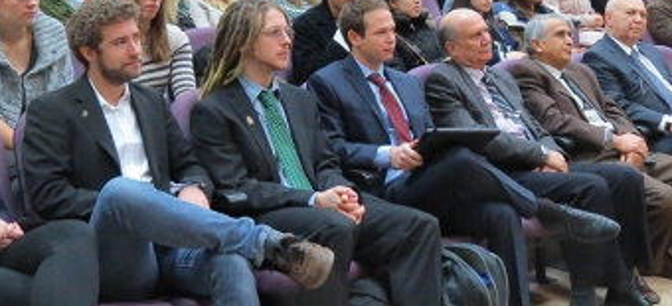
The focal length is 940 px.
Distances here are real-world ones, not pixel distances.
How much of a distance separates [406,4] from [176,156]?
1481 mm

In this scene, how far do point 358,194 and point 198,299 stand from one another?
0.54 m

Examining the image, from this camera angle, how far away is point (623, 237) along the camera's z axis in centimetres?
254

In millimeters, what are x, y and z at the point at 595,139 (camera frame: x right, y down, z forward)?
(785, -42, 2845)

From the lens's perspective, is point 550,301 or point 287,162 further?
point 550,301

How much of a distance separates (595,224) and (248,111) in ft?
2.88

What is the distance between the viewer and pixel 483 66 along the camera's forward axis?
285 cm

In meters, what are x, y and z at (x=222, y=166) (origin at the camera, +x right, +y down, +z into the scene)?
(-0.26, 0.03, 2.16)

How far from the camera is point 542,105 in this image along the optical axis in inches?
115

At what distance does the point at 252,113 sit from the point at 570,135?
1.13 meters

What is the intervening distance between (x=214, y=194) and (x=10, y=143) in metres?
0.53

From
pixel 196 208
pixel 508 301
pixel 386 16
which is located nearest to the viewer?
pixel 196 208

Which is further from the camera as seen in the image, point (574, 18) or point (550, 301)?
point (574, 18)

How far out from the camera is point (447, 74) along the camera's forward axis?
272cm

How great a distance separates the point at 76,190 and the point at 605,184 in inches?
53.6

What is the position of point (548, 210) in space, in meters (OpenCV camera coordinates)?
(0.53, 0.14, 2.33)

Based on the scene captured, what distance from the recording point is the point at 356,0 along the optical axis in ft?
8.71

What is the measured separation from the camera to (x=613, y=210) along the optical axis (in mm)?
2536

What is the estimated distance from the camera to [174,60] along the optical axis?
2772 mm

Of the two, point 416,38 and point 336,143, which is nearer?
point 336,143

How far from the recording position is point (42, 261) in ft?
5.51

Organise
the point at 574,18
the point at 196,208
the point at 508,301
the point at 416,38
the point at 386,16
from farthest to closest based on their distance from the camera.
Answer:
the point at 574,18
the point at 416,38
the point at 386,16
the point at 508,301
the point at 196,208

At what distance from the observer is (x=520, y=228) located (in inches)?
88.5
